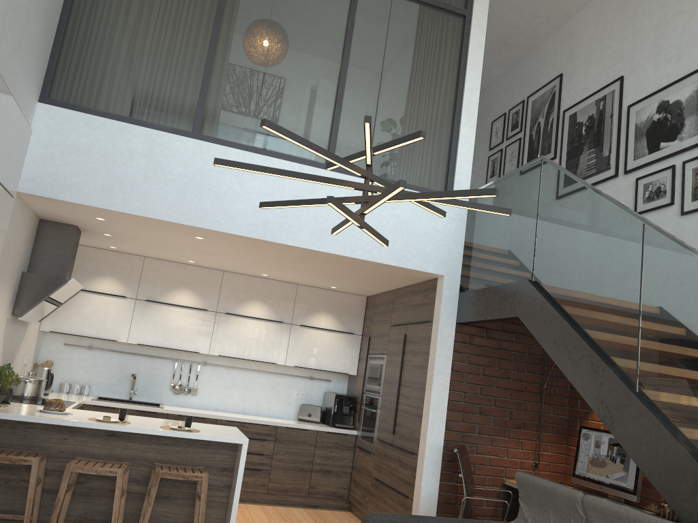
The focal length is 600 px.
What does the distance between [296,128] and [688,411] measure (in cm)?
358

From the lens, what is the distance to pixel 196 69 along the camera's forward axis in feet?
16.3

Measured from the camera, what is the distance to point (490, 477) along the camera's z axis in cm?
517

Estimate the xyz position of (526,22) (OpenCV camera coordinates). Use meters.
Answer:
(2.01, -2.70, 6.84)

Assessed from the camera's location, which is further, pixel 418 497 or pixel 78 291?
pixel 78 291

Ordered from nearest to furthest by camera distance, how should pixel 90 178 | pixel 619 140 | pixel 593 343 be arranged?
1. pixel 593 343
2. pixel 90 178
3. pixel 619 140

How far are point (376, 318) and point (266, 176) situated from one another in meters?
2.49

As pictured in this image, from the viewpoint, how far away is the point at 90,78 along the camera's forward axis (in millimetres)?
4702

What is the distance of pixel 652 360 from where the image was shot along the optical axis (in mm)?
3155

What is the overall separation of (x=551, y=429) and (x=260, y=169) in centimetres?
419

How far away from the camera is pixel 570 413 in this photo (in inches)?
215

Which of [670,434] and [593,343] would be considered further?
[593,343]

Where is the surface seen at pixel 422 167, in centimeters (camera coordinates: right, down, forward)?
(67, -84, 545)

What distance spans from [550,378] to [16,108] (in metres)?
4.64

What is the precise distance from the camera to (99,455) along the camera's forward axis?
450cm

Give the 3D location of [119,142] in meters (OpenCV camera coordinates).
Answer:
(-1.77, -0.92, 4.65)

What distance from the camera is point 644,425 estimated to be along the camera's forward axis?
3.07m

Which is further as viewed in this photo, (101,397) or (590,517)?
(101,397)

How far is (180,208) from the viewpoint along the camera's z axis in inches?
186

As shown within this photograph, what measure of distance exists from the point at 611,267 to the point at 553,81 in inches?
150

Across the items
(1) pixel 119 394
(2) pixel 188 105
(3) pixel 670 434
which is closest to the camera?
(3) pixel 670 434

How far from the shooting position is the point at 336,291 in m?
7.19

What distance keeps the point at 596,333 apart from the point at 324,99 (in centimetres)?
300
